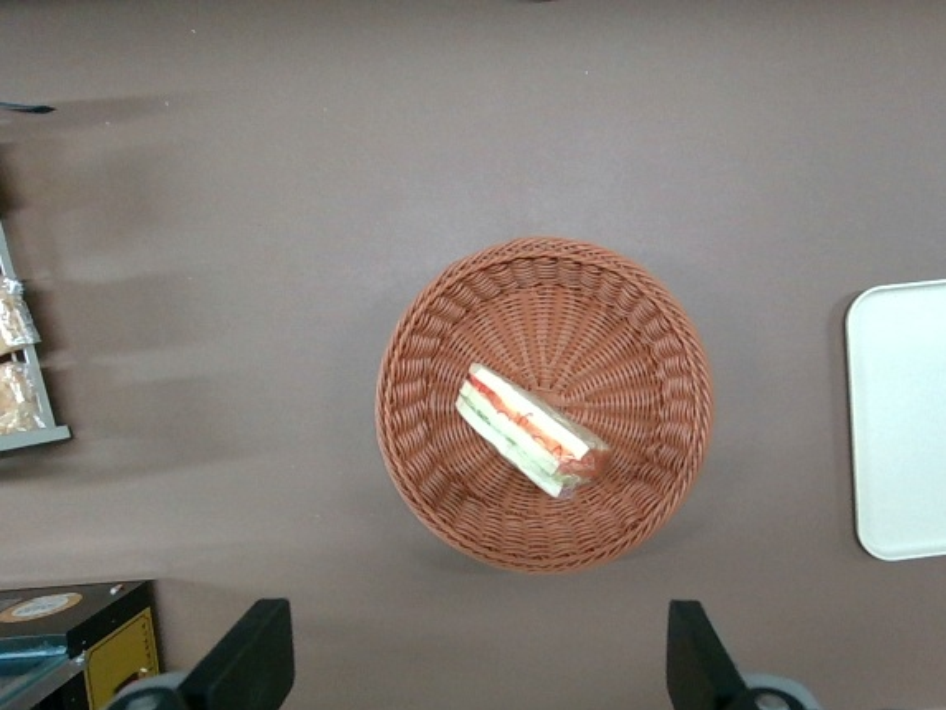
- will need to grip the basket at 628,331, how wide is it
- 29.2 centimetres
- Need the farther of the sandwich at 529,433 and the basket at 628,331 from the camera.
- The basket
